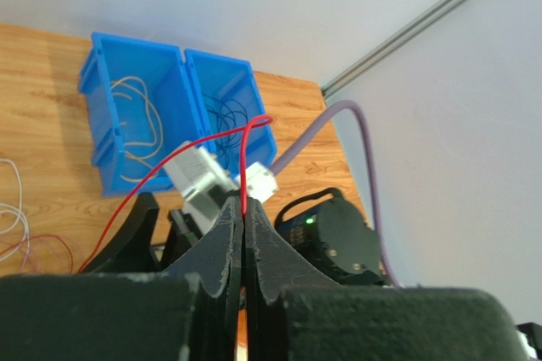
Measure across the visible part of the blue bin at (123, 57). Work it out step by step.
Physical span ≈ 17.7 cm
Edges: (88, 117), (195, 97)
Apparent span = √((195 - 88)² + (117 - 97)²) = 109 px
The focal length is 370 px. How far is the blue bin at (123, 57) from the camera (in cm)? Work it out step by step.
Distance from the camera = focal length · physical span / apparent span = 370 · 17.7 / 109 = 60.1 cm
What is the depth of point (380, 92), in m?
1.020
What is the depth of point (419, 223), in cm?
93.3
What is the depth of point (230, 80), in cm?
78.4
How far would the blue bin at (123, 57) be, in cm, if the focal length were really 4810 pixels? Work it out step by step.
Distance from the camera = focal length · physical span / apparent span = 4810 · 17.7 / 109 = 781.1 cm
